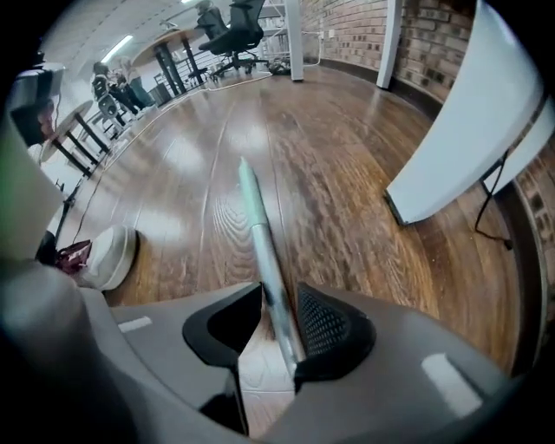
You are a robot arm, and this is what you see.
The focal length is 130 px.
Prompt: If you measured straight from the handle at 257,216 to point 373,231 with a ruler, what would you get? Reply in plain English.
Response: Approximately 13.0 cm.

Prompt: Find the distance between the handle at 257,216 and the camera. Reply in plain English.
Response: 14.4 cm from the camera.

Prompt: Is it point 282,204 or point 212,128 that's farther from the camera? Reply in plain English.
Response: I'd go with point 212,128.

